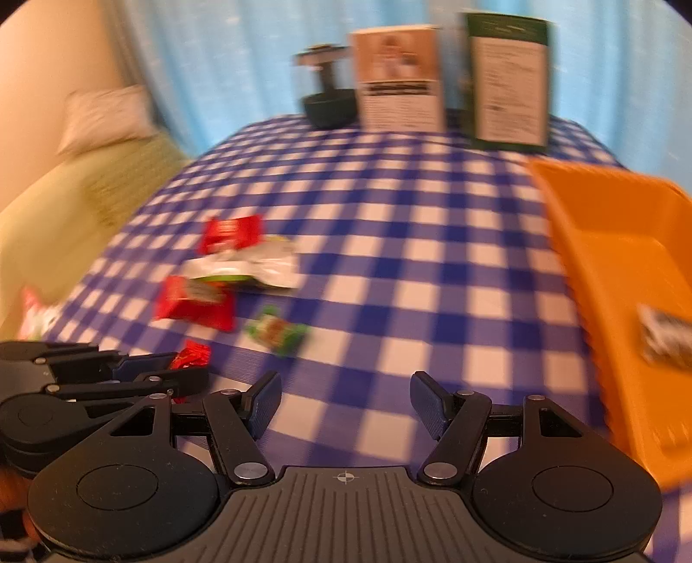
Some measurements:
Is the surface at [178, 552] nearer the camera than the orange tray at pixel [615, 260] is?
Yes.
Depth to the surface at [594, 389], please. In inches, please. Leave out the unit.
6.1
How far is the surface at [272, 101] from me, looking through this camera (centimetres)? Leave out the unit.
89.6
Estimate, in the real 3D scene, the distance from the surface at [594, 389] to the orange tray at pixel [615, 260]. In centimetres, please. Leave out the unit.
14.3
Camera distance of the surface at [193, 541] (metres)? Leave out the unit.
0.036
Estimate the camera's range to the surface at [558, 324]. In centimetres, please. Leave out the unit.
19.4
